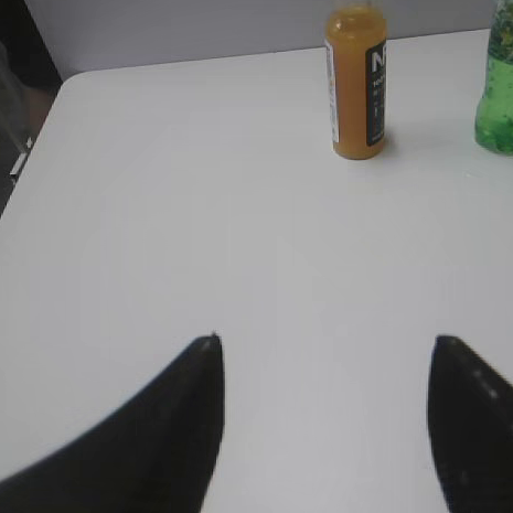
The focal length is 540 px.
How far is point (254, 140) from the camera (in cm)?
50.6
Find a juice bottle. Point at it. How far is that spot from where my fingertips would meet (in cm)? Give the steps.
Where the fingertips would meet: pixel (325, 379), depth ≈ 12.0 cm
Juice bottle: pixel (356, 78), depth ≈ 42.3 cm
Forward = object depth − fingertip depth = 42.3 − 12.0 = 30.3 cm
Right of the fingertips ≈ 3.0 cm
Down from the fingertips ≈ -15.3 cm
Straight-line distance = √(forward² + right² + down²) = √(30.3² + 3.0² + (-15.3)²) = 34.1 cm
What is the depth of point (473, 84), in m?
0.554
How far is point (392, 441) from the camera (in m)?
0.309
